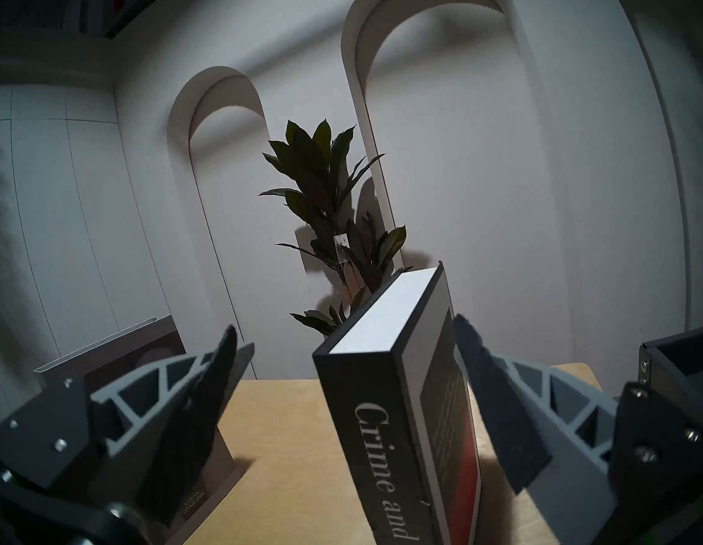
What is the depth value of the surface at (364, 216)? 144 cm
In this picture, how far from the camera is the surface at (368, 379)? 13 cm
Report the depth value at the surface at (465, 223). 147 cm
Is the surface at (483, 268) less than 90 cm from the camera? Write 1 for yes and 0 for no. 0
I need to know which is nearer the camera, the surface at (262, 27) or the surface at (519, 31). The surface at (519, 31)
